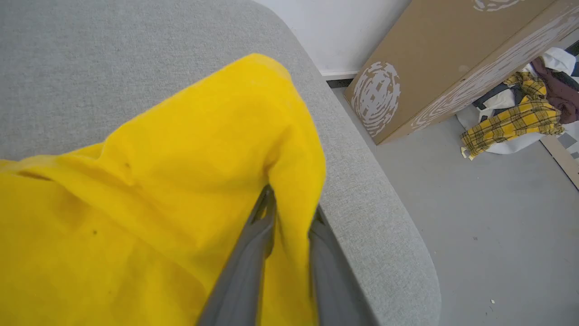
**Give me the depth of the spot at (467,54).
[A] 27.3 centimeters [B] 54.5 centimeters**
B

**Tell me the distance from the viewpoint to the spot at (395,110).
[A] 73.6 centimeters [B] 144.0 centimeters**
A

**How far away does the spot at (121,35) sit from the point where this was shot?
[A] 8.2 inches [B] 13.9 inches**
A

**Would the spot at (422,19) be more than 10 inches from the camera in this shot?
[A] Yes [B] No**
A

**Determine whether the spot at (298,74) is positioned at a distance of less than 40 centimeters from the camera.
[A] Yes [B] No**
A

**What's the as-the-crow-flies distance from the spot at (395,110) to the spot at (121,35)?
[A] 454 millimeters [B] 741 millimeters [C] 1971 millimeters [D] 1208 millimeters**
B

